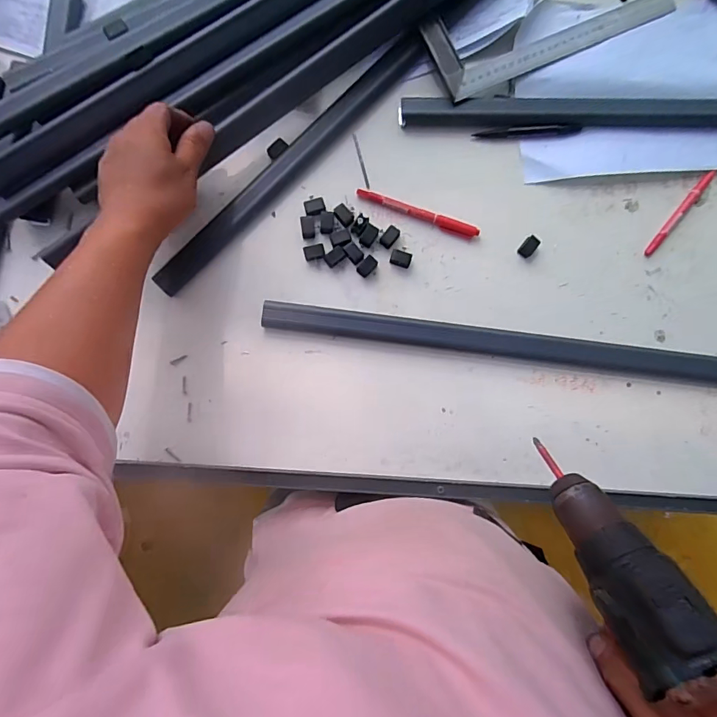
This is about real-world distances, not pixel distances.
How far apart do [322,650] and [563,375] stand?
1.231 ft

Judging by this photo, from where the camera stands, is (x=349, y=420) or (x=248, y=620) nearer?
(x=248, y=620)

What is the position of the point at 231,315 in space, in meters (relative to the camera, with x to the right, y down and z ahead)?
(-0.136, -0.047, 0.481)

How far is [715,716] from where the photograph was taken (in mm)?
268

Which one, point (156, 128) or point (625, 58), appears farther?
point (625, 58)

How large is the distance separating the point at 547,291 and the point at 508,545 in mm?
274

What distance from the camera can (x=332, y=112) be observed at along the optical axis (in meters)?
0.476

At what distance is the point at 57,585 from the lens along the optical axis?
0.213 metres

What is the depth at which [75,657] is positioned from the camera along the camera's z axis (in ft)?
0.648

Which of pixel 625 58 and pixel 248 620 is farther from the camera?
pixel 625 58

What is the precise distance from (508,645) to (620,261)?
1.336 feet

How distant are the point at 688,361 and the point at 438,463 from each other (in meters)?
0.300

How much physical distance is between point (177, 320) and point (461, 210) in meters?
0.330

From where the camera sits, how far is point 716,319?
0.490 meters

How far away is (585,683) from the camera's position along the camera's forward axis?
0.909 ft

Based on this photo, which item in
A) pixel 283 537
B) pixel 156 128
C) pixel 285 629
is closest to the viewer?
pixel 285 629

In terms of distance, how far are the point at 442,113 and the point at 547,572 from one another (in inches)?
18.17

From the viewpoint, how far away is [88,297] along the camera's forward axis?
0.337 m

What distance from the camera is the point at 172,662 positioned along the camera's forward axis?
215 mm

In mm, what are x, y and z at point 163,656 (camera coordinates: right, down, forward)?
(-93, 142, 219)

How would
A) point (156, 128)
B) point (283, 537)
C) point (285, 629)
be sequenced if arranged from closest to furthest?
point (285, 629), point (156, 128), point (283, 537)

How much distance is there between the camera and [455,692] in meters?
0.242

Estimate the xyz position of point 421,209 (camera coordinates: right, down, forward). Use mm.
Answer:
(69, -163, 482)
